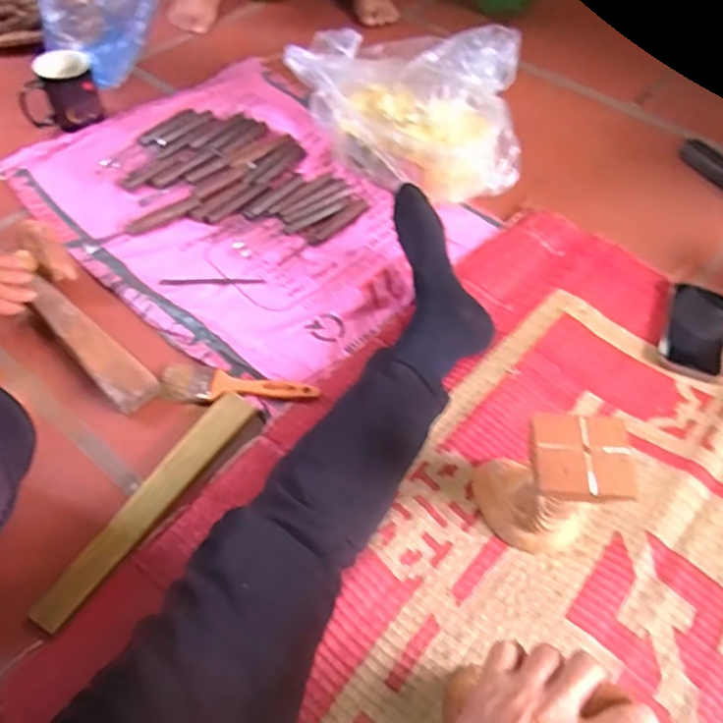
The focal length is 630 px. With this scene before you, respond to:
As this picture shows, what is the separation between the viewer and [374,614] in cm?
58.4

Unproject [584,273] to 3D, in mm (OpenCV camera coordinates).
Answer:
(297, -117, 838)

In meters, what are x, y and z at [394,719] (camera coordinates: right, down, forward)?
(0.028, 0.305, 0.537)

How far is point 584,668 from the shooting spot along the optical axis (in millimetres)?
391

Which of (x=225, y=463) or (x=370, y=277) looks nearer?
(x=225, y=463)

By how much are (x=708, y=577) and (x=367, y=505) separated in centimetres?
34.1

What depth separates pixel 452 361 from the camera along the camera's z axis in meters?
0.72

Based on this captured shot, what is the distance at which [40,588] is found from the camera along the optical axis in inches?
22.88

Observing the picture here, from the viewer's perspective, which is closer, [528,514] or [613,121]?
[528,514]

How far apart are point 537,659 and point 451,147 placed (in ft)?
2.16

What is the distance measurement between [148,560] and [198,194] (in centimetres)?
51.7

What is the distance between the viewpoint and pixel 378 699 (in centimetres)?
54.5

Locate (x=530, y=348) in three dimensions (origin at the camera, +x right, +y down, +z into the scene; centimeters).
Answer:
(20.4, -1.6, 76.0)

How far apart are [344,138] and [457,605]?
0.65 meters

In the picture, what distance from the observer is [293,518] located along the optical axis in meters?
0.52

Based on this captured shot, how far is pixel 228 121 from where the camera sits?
1006mm

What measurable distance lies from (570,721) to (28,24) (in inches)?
54.74

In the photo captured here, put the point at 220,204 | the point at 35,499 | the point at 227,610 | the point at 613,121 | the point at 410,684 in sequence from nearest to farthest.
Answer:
the point at 227,610 < the point at 410,684 < the point at 35,499 < the point at 220,204 < the point at 613,121

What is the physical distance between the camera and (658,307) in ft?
2.62

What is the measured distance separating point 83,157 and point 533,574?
84.0 cm

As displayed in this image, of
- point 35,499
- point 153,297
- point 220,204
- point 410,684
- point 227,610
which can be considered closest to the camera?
point 227,610

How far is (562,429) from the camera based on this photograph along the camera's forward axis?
20.12 inches

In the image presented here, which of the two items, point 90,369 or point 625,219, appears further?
point 625,219
